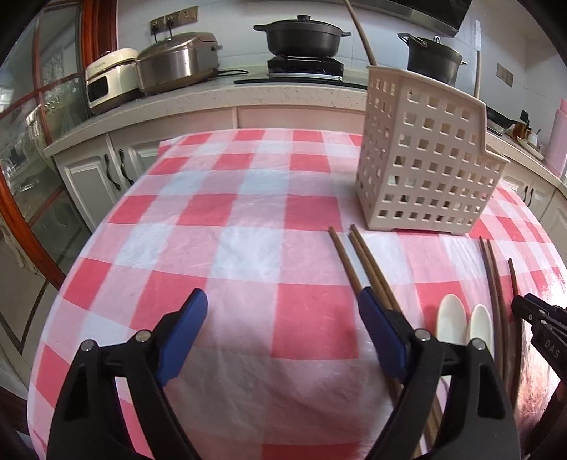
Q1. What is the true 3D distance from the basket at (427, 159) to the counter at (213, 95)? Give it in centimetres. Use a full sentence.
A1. Between the basket at (427, 159) and the counter at (213, 95), the distance is 39.6 cm.

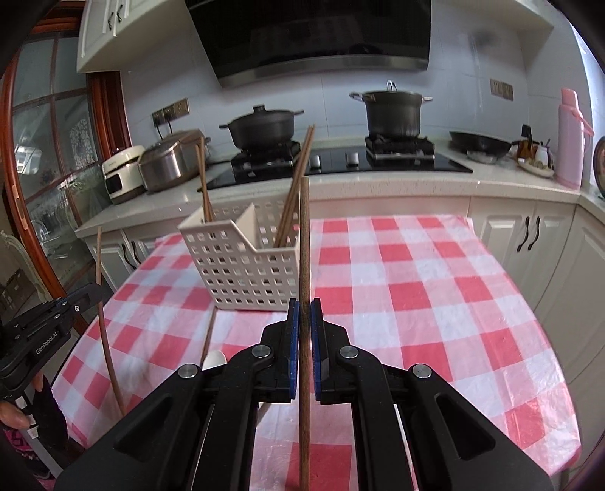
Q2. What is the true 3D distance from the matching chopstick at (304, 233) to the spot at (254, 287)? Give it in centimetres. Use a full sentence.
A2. Between the matching chopstick at (304, 233) and the spot at (254, 287), the distance is 16.6 cm.

